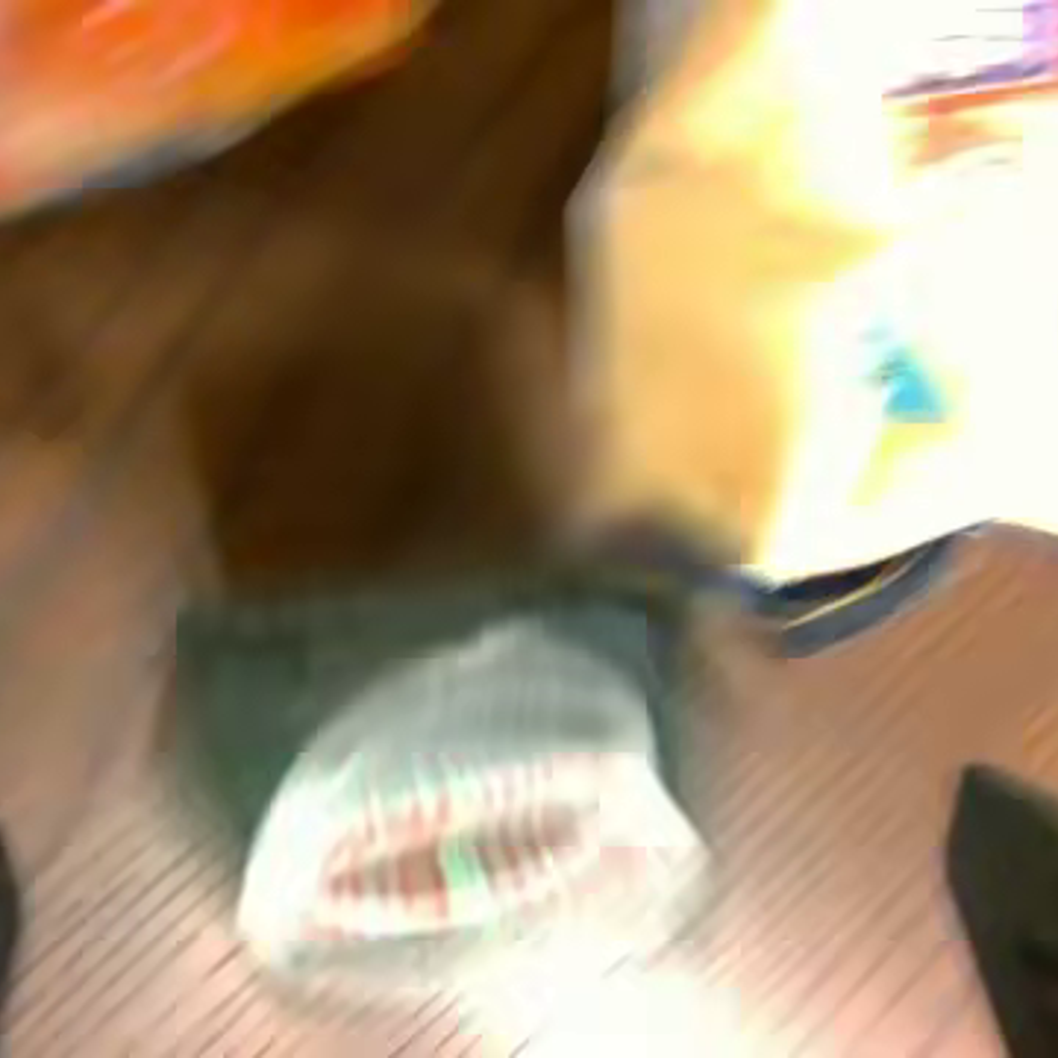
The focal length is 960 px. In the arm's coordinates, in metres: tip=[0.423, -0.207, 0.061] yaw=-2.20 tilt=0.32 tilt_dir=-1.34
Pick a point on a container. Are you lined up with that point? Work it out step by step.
Container: pixel (459, 824)
Spot straight below the gripper: (400, 750)
Error right in the picture ≈ 0.008 m
Error up in the picture ≈ -0.009 m
Picture right, in the arm's axes = (cos(yaw), sin(yaw)) = (cos(-2.20), sin(-2.20)) = (-0.589, -0.808)
Picture up, in the arm's axes = (-sin(yaw), cos(yaw)) = (0.808, -0.589)
Move = error right * picture right + error up * picture up = 0.008 * (-0.589, -0.808) + (-0.009) * (0.808, -0.589) = (-0.012, -0.001) m
Goal = tip + move = (0.423, -0.207) + (-0.012, -0.001) = (0.411, -0.208) m
Length of the move = sqrt((-0.012)^2 + (-0.001)^2) = 0.012 m
Lined up (within 0.02 m)? 0.012 < 0.02, so yes
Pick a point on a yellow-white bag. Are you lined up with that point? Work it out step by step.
Yellow-white bag: pixel (930, 265)
Spot straight below the gripper: (400, 750)
Error right in the picture ≈ 0.066 m
Error up in the picture ≈ 0.062 m
Picture right, in the arm's axes = (cos(yaw), sin(yaw)) = (cos(-2.20), sin(-2.20)) = (-0.589, -0.808)
Picture up, in the arm's axes = (-sin(yaw), cos(yaw)) = (0.808, -0.589)
Move = error right * picture right + error up * picture up = 0.066 * (-0.589, -0.808) + 0.062 * (0.808, -0.589) = (0.011, -0.090) m
Goal = tip + move = (0.423, -0.207) + (0.011, -0.090) = (0.434, -0.297) m
Length of the move = sqrt(0.011^2 + (-0.090)^2) = 0.091 m
Lined up (within 0.02 m)? 0.091 >= 0.02, so no
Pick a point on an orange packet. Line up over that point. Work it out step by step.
Orange packet: pixel (77, 86)
Spot straight below the gripper: (400, 750)
Error right in the picture ≈ -0.036 m
Error up in the picture ≈ 0.082 m
Picture right, in the arm's axes = (cos(yaw), sin(yaw)) = (cos(-2.20), sin(-2.20)) = (-0.589, -0.808)
Picture up, in the arm's axes = (-sin(yaw), cos(yaw)) = (0.808, -0.589)
Move = error right * picture right + error up * picture up = -0.036 * (-0.589, -0.808) + 0.082 * (0.808, -0.589) = (0.087, -0.019) m
Goal = tip + move = (0.423, -0.207) + (0.087, -0.019) = (0.510, -0.226) m
Length of the move = sqrt(0.087^2 + (-0.019)^2) = 0.089 m
Lined up before moving (within 0.02 m)? 0.089 >= 0.02, so no
